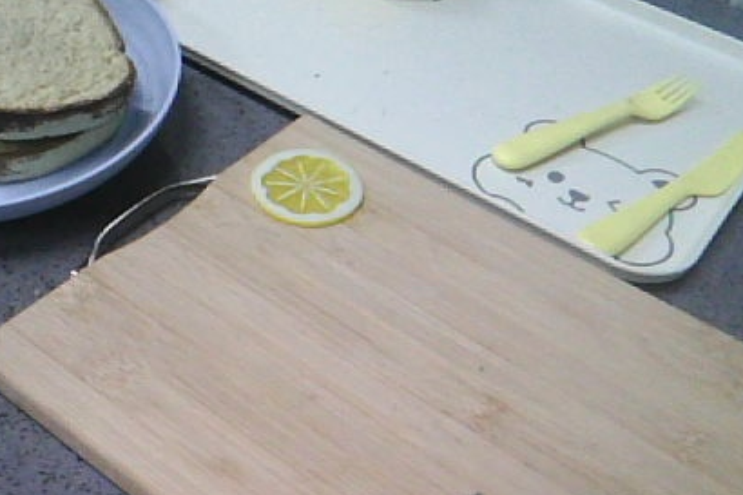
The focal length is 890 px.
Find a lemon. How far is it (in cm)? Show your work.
Pixel: (305, 187)
Opposite edges: (252, 187), (361, 187)
Span in the image = 361 - 252 = 109 px
Physical span ≈ 5.6 cm
Depth = focal length * physical span / span in the image = 890 * 5.6 / 109 = 45.7 cm
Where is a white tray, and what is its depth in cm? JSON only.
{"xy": [437, 75], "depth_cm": 56.4}
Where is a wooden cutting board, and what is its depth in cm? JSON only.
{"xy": [305, 396], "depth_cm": 37.5}
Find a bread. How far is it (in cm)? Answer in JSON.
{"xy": [9, 51], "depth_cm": 45.2}
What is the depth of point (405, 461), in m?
0.36
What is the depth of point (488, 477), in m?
0.35
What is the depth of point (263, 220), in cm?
44.3
